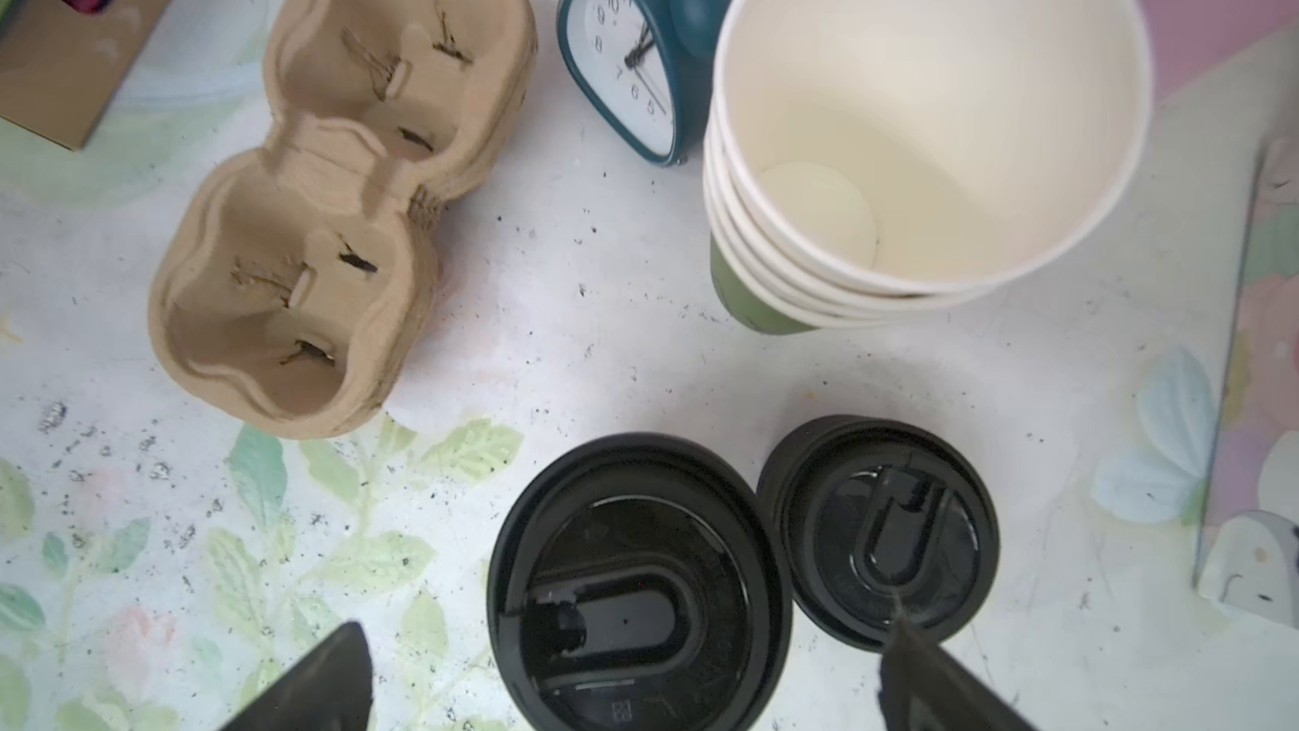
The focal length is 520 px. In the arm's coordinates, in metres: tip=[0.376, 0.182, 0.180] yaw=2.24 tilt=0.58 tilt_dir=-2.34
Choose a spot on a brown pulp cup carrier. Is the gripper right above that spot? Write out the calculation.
Brown pulp cup carrier: at (292, 286)
Spot straight below the gripper: (633, 577)
Offset right in the picture ≈ -0.173 m
Offset up in the picture ≈ 0.099 m
Picture right, in the arm's axes = (cos(yaw), sin(yaw)) = (cos(2.24), sin(2.24)) = (-0.620, 0.784)
Picture up, in the arm's axes = (-sin(yaw), cos(yaw)) = (-0.784, -0.620)
Move = offset right · picture right + offset up · picture up = -0.173 · (-0.620, 0.784) + 0.099 · (-0.784, -0.620) = (0.030, -0.197) m
Goal = tip + move = (0.376, 0.182) + (0.030, -0.197) = (0.406, -0.015) m
Distance to move = √(0.030² + (-0.197)²) = 0.199 m
Lined up (within 0.02 m)? 0.199 ≥ 0.02, so no
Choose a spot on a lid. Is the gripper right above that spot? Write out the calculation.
Lid: at (636, 601)
Spot straight below the gripper: (633, 577)
Offset right in the picture ≈ 0.001 m
Offset up in the picture ≈ -0.006 m
Picture right, in the arm's axes = (cos(yaw), sin(yaw)) = (cos(2.24), sin(2.24)) = (-0.620, 0.784)
Picture up, in the arm's axes = (-sin(yaw), cos(yaw)) = (-0.784, -0.620)
Move = offset right · picture right + offset up · picture up = 0.001 · (-0.620, 0.784) + (-0.006) · (-0.784, -0.620) = (0.004, 0.005) m
Goal = tip + move = (0.376, 0.182) + (0.004, 0.005) = (0.380, 0.187) m
Distance to move = √(0.004² + 0.005²) = 0.006 m
Lined up (within 0.02 m)? 0.006 < 0.02, so yes
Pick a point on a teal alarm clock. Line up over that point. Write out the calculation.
Teal alarm clock: at (641, 8)
Spot straight below the gripper: (633, 577)
Offset right in the picture ≈ 0.003 m
Offset up in the picture ≈ 0.184 m
Picture right, in the arm's axes = (cos(yaw), sin(yaw)) = (cos(2.24), sin(2.24)) = (-0.620, 0.784)
Picture up, in the arm's axes = (-sin(yaw), cos(yaw)) = (-0.784, -0.620)
Move = offset right · picture right + offset up · picture up = 0.003 · (-0.620, 0.784) + 0.184 · (-0.784, -0.620) = (-0.146, -0.112) m
Goal = tip + move = (0.376, 0.182) + (-0.146, -0.112) = (0.230, 0.070) m
Distance to move = √((-0.146)² + (-0.112)²) = 0.184 m
Lined up to begin with (within 0.02 m)? 0.184 ≥ 0.02, so no
